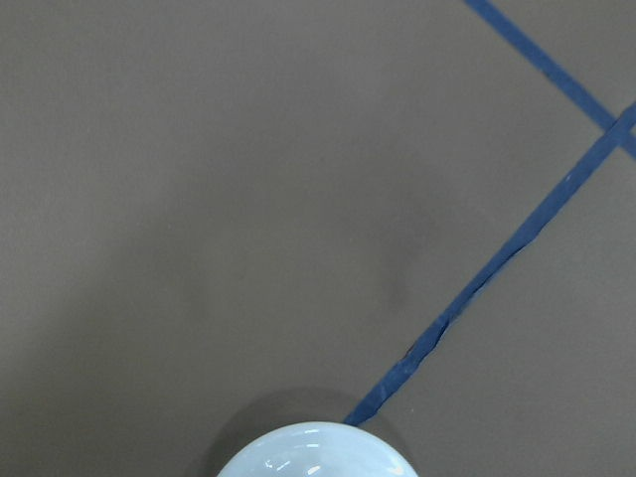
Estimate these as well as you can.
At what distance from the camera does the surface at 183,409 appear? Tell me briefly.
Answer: That's 22 cm.
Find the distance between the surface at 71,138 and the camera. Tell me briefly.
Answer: The depth is 23 cm.
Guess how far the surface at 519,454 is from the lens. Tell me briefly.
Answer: Estimated at 22 cm.
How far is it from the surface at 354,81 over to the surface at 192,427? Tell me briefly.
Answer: They're about 19 cm apart.
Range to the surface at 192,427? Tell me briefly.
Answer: It's roughly 22 cm from the lens.
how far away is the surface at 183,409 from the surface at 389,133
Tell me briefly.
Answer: ~17 cm
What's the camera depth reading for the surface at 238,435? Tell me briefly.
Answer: Roughly 22 cm from the viewpoint.
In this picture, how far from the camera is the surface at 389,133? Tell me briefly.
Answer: 23 cm.
